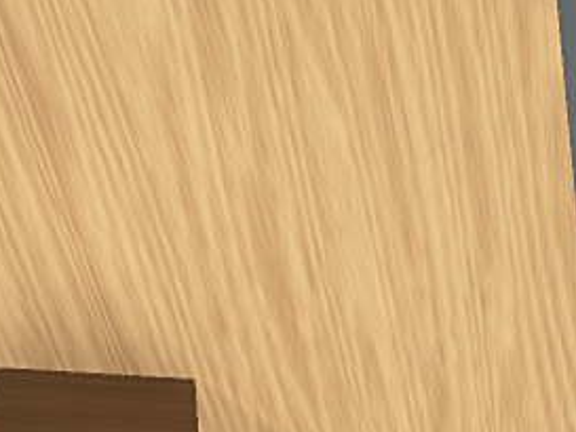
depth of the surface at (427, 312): 10.9 inches
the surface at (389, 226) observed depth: 10.4 inches
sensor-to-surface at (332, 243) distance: 10.4 inches
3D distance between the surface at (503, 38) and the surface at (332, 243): 2.6 inches
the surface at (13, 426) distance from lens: 9.6 inches
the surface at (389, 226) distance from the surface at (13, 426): 4.4 inches
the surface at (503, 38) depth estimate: 9.7 inches
